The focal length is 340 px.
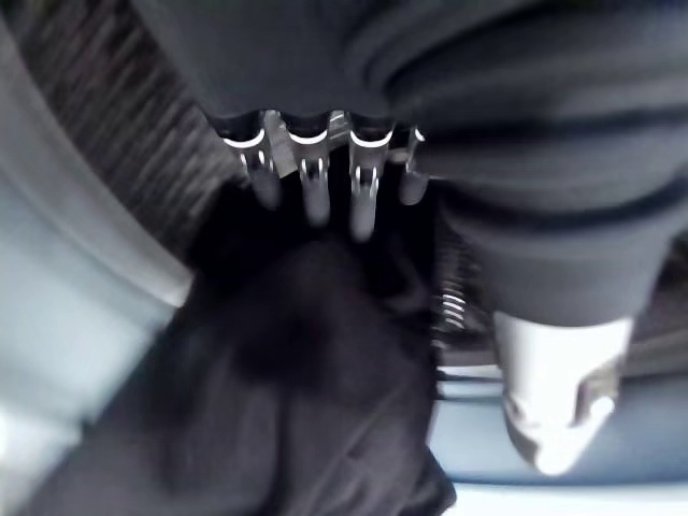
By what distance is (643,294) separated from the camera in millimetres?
83

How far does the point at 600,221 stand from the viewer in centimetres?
6.8

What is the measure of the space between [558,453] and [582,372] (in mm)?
53

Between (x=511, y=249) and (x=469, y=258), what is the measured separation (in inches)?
1.28

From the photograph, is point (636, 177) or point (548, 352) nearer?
point (636, 177)

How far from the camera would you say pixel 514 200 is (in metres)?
0.071

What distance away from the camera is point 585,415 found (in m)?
0.116

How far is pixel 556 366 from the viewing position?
0.103m

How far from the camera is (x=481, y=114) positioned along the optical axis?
0.061 m

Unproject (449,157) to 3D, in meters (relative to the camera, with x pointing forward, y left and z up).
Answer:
(0.072, -0.021, 0.026)

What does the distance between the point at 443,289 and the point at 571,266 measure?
0.048m

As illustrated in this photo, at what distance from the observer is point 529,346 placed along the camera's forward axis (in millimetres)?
102

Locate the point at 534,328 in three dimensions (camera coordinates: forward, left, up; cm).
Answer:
(9.6, -5.2, -1.4)

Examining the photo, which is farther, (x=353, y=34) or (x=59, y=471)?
(x=59, y=471)

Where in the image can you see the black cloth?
(302, 376)

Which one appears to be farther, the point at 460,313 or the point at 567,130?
the point at 460,313

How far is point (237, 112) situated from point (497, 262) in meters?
0.068

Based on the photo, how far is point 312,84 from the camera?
0.236ft
